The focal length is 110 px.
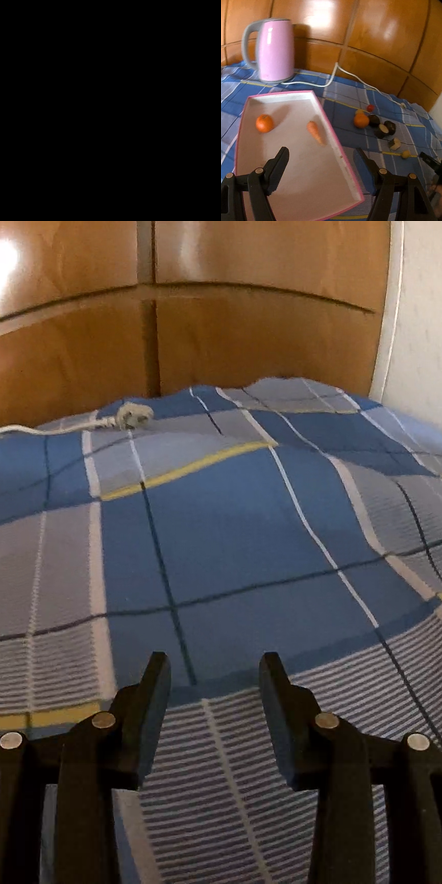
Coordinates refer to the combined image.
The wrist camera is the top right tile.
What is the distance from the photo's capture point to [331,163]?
0.194 metres

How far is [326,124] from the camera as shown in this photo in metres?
0.239

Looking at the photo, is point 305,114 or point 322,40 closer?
point 305,114

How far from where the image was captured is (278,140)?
7.93 inches

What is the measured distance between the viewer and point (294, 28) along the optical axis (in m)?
0.396

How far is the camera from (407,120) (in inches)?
15.84

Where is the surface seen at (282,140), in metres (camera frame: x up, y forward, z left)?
(-0.060, 0.205, 0.100)

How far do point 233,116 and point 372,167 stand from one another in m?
0.329

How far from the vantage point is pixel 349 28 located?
1.290ft

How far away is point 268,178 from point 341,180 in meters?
0.153

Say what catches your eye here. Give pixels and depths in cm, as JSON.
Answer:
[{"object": "carrot", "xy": [315, 132], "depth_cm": 22.4}, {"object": "small red fruit", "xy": [370, 107], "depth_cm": 37.0}, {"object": "pink kettle", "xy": [275, 49], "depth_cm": 28.8}, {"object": "pink-rimmed white tray", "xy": [329, 127], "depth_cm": 22.8}]

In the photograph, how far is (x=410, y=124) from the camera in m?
0.395

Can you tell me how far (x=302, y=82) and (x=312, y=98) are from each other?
0.363 feet

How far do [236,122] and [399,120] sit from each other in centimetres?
56.0

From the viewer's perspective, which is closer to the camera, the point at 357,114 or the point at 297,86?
the point at 357,114

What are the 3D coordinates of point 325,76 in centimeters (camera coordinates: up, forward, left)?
(15.1, 48.3, 2.6)

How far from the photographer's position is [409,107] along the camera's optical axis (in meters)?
0.523

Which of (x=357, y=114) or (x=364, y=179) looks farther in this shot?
(x=357, y=114)
